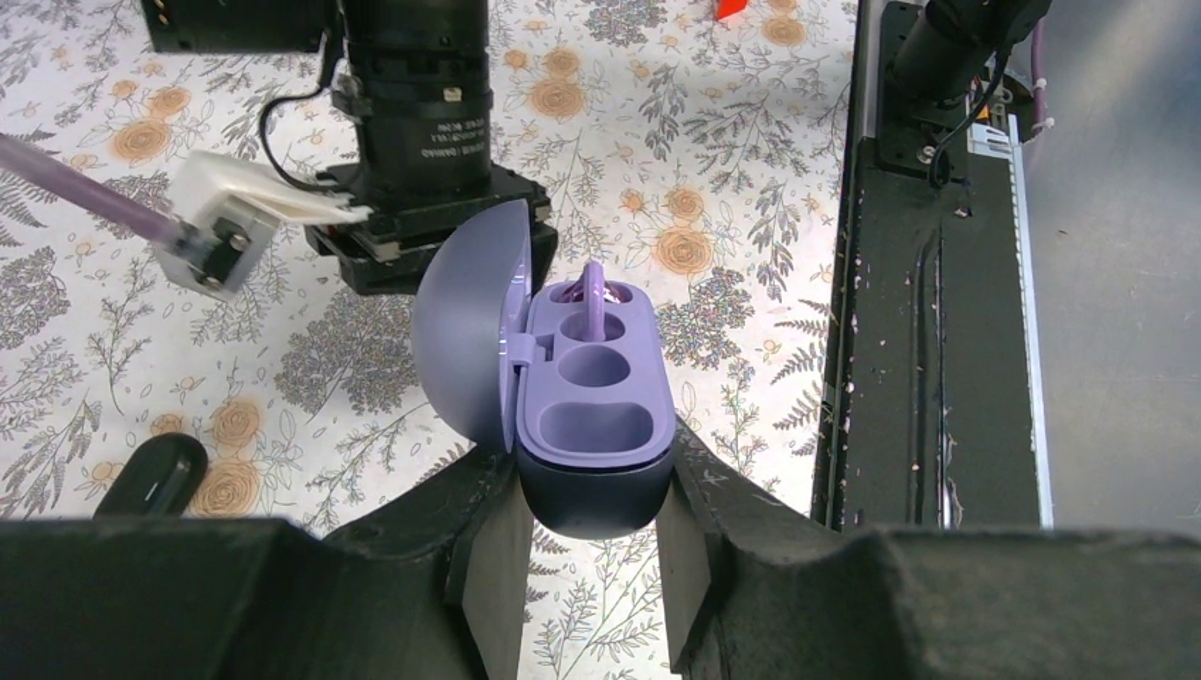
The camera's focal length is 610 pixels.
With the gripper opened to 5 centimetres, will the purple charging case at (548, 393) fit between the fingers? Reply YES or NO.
NO.
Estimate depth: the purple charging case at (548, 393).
I'd say 11.1 centimetres.
